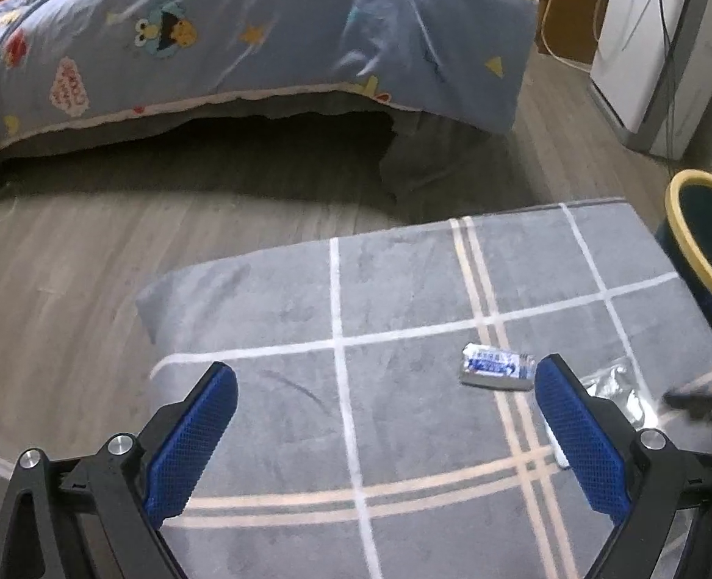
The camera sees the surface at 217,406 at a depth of 101 mm.
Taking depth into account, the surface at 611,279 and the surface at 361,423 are 268 mm apart.
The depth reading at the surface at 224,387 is 107 mm.
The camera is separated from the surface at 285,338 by 298 mm.
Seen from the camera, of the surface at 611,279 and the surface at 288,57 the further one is the surface at 288,57.
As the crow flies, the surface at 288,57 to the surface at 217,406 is 589 mm.
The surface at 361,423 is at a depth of 260 mm.
